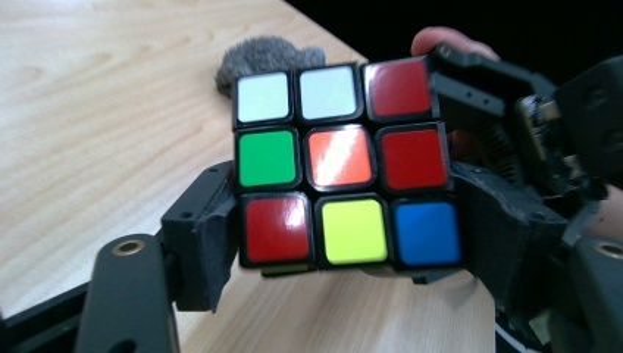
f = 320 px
Does the width of the scrambled puzzle cube at (344, 180) exceed 3 inches? Yes or no?

No.

If you start at the scrambled puzzle cube at (344, 180) and move toward the grey fluff in the picture, do you go down or up?

up

Would you say the grey fluff is farther from the viewer than the scrambled puzzle cube at (344, 180), or closer to the viewer?

farther

